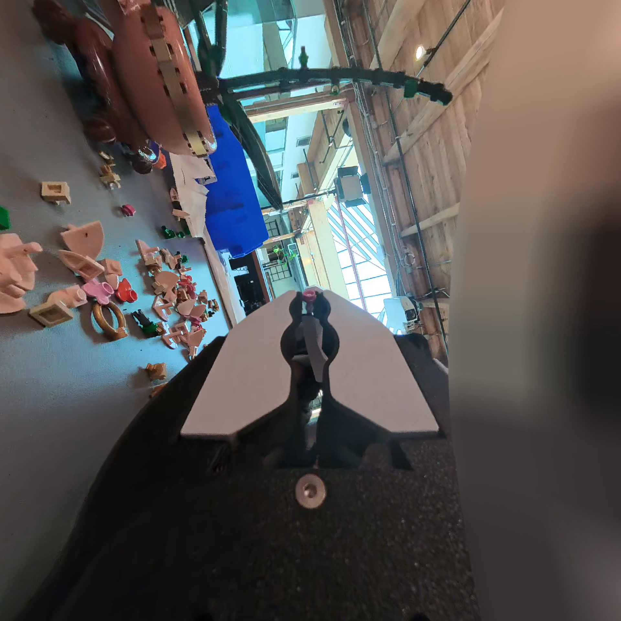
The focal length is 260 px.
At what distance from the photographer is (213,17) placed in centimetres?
392.6

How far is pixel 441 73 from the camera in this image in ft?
10.227

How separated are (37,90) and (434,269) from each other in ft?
15.115

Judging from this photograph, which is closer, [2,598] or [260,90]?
[2,598]

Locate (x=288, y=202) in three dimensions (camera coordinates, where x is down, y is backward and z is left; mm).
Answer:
(-885, -2131, 181)

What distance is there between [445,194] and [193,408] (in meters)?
4.348

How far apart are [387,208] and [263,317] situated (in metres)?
4.807

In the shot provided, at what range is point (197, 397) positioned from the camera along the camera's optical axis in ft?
0.240

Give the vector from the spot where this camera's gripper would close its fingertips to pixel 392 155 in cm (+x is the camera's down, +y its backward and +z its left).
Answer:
(-243.5, -397.0, -129.5)

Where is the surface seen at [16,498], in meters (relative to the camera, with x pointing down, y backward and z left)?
(0.049, -0.068, 0.077)

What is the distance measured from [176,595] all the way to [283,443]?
0.129 feet

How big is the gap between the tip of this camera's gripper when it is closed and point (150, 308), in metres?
0.112

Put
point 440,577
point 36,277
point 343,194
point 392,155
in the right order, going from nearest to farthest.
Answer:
1. point 440,577
2. point 36,277
3. point 343,194
4. point 392,155

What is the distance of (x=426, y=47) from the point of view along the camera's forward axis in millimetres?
3225

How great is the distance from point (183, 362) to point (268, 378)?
0.496 ft

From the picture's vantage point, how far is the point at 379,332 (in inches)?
3.76

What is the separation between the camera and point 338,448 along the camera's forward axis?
7.16 inches

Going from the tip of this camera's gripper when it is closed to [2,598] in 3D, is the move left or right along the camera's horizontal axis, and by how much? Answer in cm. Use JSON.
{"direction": "left", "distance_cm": 7.1}

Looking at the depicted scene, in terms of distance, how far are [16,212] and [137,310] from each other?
0.067 m

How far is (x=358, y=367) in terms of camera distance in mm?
82

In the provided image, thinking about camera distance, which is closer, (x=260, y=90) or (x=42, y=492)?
(x=42, y=492)

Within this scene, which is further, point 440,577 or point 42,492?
point 42,492

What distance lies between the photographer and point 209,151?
7.98 inches

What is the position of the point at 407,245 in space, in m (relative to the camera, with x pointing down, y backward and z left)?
(-1.130, -4.539, -1.693)

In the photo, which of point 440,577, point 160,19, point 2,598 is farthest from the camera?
point 160,19

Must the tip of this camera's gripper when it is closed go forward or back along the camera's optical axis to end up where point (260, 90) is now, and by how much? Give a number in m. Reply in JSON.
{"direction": "forward", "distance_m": 0.057}

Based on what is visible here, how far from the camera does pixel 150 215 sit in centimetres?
22.5
